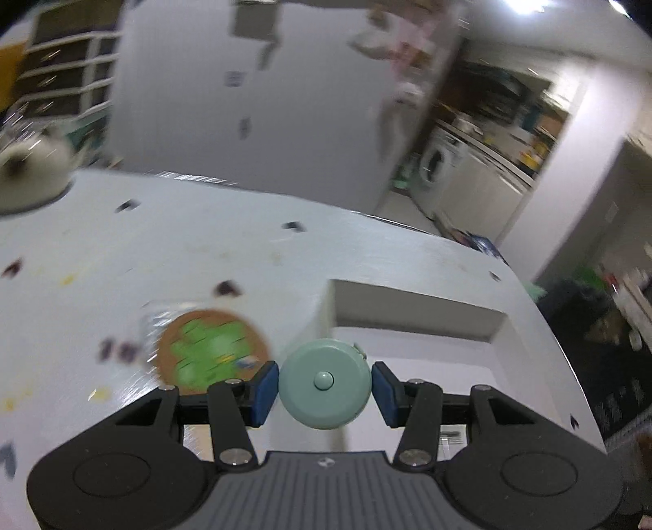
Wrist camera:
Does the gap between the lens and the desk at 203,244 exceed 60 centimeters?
nope
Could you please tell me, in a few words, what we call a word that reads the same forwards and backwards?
A palindrome
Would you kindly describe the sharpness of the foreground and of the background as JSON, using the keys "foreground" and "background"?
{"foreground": "fairly sharp", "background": "blurry"}
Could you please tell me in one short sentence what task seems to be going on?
The gripper seems to be holding a round mint-green object over a white tabletop, perhaps to place it in the open white box.
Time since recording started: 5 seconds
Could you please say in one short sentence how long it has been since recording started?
It has been 5 seconds since recording started.
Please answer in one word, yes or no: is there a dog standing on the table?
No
